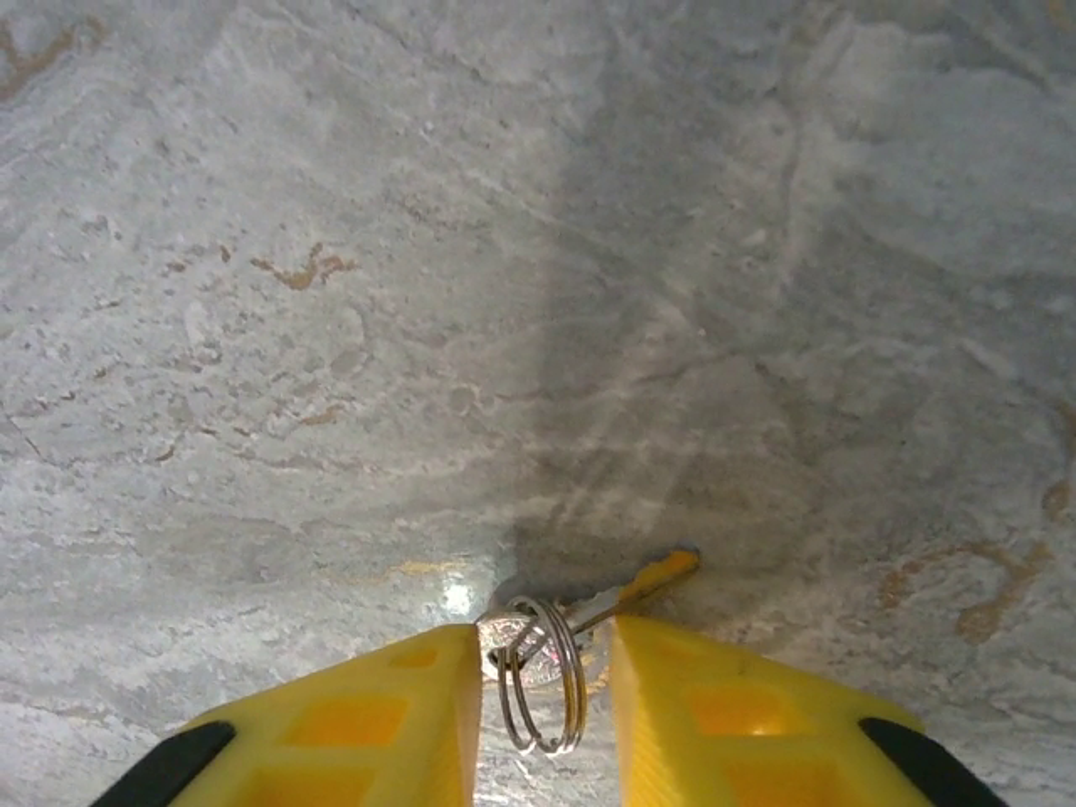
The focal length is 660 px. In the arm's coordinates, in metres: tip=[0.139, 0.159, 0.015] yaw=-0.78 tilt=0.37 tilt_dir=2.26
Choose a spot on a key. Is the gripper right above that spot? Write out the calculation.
Key: at (649, 579)
Going straight down, the gripper lands at: (549, 648)
Gap right in the image ≈ 0.013 m
Gap up in the image ≈ 0.013 m
Image right, in the arm's axes = (cos(yaw), sin(yaw)) = (cos(-0.78), sin(-0.78)) = (0.711, -0.703)
Image up, in the arm's axes = (-sin(yaw), cos(yaw)) = (0.703, 0.711)
Move = gap right × image right + gap up × image up = 0.013 × (0.711, -0.703) + 0.013 × (0.703, 0.711) = (0.018, 0.000) m
Goal = tip + move = (0.139, 0.159) + (0.018, 0.000) = (0.157, 0.159) m
Length of the move = √(0.018² + 0.000²) = 0.018 m
Lined up (within 0.02 m)? 0.018 < 0.02, so yes
